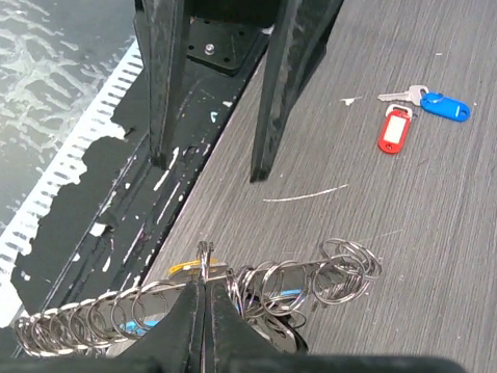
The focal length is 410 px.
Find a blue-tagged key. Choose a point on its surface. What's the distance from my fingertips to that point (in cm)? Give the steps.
Where the fingertips would meet: at (204, 291), depth ≈ 14.9 cm
Blue-tagged key: at (437, 103), depth ≈ 40.3 cm
Ahead = object depth - fingertip depth = 40.3 - 14.9 = 25.4 cm
Right of the fingertips ≈ 22.8 cm
Down from the fingertips ≈ -15.7 cm
Straight-line distance = sqrt(ahead^2 + right^2 + down^2) = sqrt(25.4^2 + 22.8^2 + (-15.7)^2) = 37.6 cm
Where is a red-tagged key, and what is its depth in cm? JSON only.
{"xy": [397, 115], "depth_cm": 39.5}
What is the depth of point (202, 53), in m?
0.419
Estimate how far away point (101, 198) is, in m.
0.364
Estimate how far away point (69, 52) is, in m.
0.424
